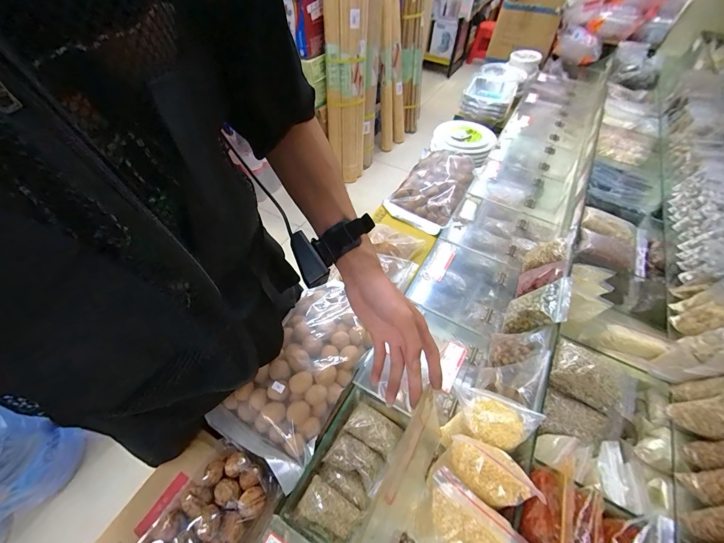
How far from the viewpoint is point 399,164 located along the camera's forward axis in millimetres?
2285

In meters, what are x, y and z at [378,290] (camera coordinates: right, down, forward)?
(0.019, 0.022, 0.376)

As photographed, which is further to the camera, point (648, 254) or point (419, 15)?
point (419, 15)

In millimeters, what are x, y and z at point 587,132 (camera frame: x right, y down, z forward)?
(731, -450, 1050)

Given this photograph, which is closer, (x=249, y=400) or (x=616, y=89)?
(x=249, y=400)

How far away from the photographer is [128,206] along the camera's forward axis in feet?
1.026

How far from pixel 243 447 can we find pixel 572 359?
0.506 meters

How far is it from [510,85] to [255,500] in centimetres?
138.1

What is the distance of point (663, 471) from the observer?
0.419 meters

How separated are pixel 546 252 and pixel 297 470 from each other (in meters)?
0.599

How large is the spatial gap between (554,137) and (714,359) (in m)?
0.857

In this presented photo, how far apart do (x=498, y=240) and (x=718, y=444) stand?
0.521 m

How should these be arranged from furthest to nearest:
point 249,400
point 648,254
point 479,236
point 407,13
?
point 407,13, point 479,236, point 648,254, point 249,400

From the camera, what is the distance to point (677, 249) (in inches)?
24.55

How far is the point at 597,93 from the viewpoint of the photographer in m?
1.202

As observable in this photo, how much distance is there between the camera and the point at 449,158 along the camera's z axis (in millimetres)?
927

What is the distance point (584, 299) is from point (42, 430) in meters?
1.340

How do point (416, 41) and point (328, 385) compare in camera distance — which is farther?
point (416, 41)

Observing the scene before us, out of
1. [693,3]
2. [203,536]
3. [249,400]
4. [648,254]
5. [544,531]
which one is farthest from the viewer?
[693,3]

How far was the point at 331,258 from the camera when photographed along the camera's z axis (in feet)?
1.307

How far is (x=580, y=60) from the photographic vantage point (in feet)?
4.396

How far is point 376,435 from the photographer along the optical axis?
0.524m

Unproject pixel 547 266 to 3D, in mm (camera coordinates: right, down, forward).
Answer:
(358, -10, 625)
